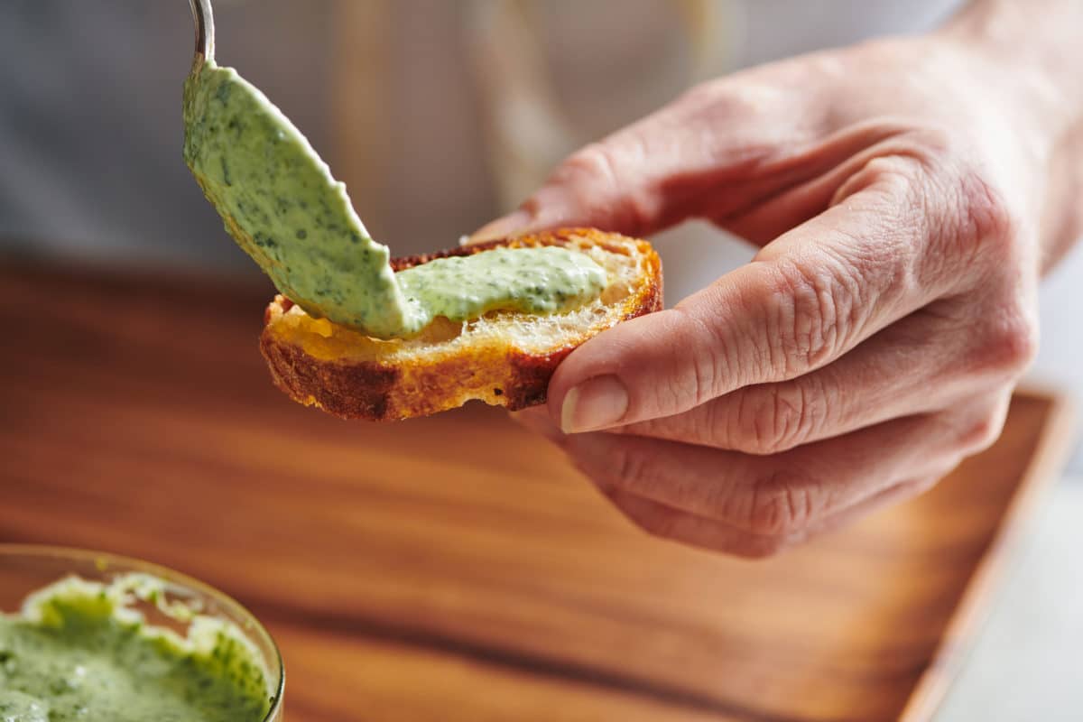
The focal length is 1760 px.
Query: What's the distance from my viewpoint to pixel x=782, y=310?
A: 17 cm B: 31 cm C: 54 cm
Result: B: 31 cm
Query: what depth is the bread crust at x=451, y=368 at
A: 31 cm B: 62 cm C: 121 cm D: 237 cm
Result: A: 31 cm
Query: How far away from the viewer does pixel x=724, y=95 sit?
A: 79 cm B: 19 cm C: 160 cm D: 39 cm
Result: D: 39 cm
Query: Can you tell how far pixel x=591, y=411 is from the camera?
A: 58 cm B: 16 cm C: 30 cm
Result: C: 30 cm
